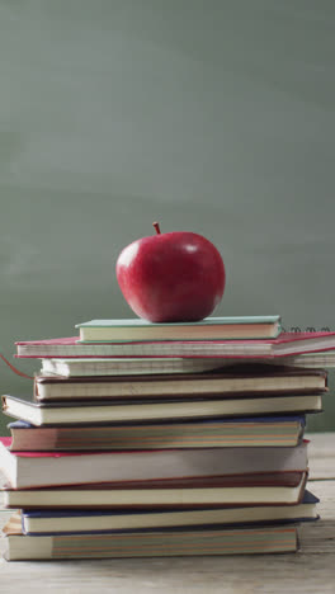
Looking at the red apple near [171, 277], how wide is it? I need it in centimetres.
8.2 cm.
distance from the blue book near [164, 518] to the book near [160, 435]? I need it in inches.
2.3 in.
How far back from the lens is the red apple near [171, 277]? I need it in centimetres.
76.4 cm.
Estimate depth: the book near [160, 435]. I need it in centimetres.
72.2 cm.
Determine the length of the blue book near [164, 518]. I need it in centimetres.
20.8 cm.
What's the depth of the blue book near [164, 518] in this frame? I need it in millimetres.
719 mm.
